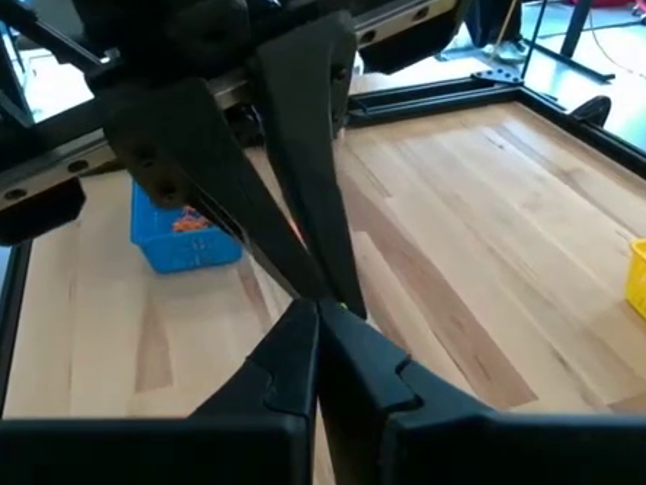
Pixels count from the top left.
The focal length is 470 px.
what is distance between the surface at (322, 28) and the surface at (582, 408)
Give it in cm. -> Looks like 36.4 cm.
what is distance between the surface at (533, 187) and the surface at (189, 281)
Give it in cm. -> Looks like 42.5 cm.
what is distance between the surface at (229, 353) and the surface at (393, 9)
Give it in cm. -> Looks like 31.5 cm.
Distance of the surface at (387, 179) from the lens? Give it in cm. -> 60.8 cm or so.
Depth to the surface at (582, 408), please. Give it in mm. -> About 375 mm.
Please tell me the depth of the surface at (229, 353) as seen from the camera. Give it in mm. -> Approximately 399 mm.
